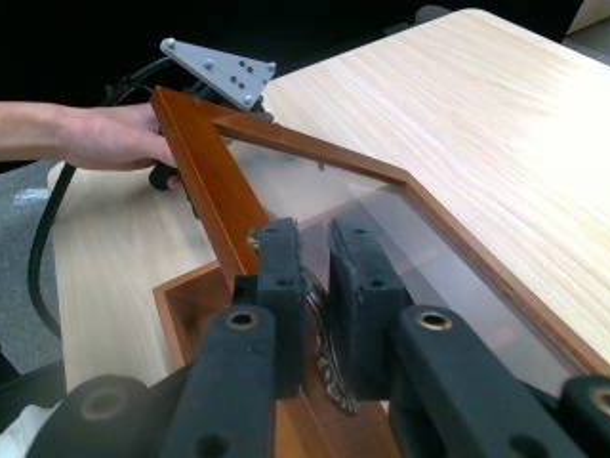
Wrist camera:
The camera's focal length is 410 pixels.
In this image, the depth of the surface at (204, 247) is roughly 0.35 meters.
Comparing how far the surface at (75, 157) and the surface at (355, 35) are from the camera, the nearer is the surface at (75, 157).
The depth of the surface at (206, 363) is 0.06 meters.
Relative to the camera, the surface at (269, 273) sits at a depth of 0.08 meters.
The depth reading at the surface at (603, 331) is 0.28 meters.
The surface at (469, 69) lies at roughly 0.49 meters from the camera.
